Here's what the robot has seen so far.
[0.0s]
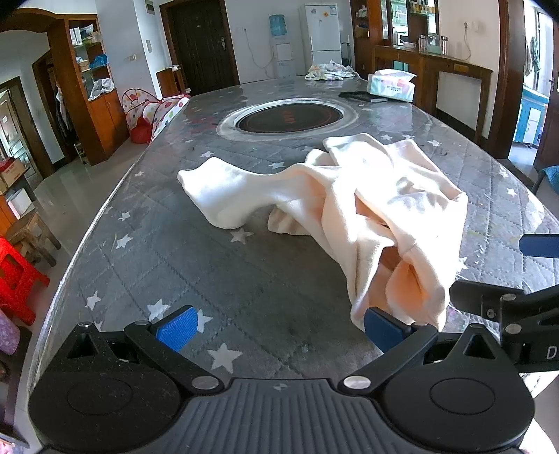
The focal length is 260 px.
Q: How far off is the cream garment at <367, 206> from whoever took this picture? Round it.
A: approx. 0.19 m
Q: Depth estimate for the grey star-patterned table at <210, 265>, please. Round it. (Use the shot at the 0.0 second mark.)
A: approx. 0.24 m
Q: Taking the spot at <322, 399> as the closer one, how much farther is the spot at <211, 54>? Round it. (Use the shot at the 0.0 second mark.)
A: approx. 3.27 m
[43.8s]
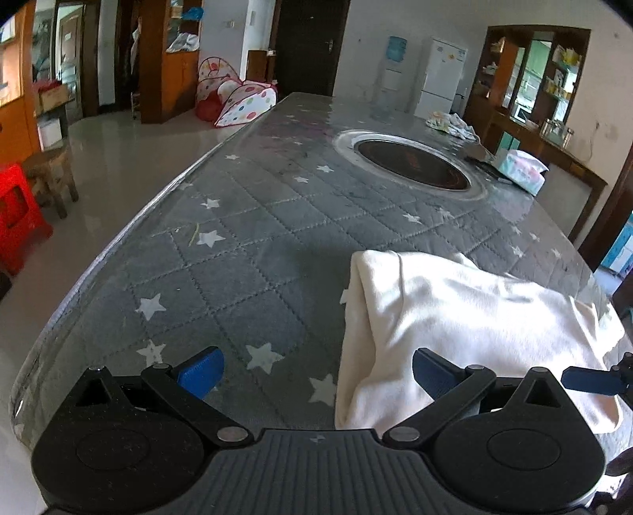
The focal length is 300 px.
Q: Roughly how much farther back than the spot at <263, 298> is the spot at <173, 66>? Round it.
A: approx. 2.07 m
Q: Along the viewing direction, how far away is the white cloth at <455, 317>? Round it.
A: approx. 0.20 m
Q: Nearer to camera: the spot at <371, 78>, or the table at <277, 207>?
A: the table at <277, 207>
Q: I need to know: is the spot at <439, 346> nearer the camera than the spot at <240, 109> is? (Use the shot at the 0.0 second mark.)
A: yes
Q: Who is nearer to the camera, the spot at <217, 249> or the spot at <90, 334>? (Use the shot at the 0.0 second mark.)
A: the spot at <90, 334>
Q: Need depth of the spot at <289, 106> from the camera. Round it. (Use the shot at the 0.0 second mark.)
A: approx. 0.60 m
